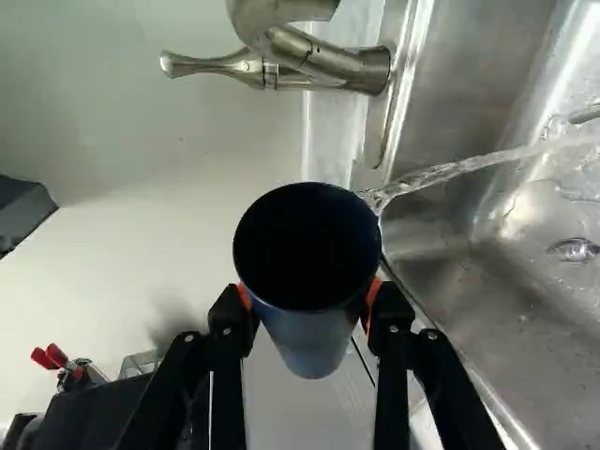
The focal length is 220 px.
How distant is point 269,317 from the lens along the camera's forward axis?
0.338 feet

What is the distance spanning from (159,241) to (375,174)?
0.439 m

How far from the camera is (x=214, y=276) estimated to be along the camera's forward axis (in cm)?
54.8

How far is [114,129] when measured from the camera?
1.102ft

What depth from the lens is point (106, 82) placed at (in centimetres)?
30.4

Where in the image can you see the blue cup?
[306,239]

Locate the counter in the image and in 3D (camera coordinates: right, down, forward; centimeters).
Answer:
(142, 271), at (-36.1, 8.1, 48.5)

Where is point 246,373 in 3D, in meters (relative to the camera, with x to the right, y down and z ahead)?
(-0.119, 0.267, 0.428)

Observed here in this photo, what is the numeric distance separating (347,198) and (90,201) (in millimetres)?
473

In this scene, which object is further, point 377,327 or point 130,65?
point 130,65

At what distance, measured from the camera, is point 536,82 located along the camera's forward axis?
0.930 feet

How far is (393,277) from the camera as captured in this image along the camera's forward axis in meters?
0.348

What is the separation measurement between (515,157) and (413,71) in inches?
8.46

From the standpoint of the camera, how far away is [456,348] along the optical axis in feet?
0.855

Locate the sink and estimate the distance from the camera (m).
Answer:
(488, 300), 0.302 m

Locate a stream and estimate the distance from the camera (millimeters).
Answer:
(459, 169), 352 millimeters

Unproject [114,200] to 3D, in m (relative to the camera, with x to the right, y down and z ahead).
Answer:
(-0.340, -0.060, 0.390)

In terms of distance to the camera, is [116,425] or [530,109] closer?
[530,109]

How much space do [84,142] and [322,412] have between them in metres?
0.578

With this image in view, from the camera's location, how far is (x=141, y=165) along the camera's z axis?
1.224 ft

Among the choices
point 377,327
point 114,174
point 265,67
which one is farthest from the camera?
point 114,174
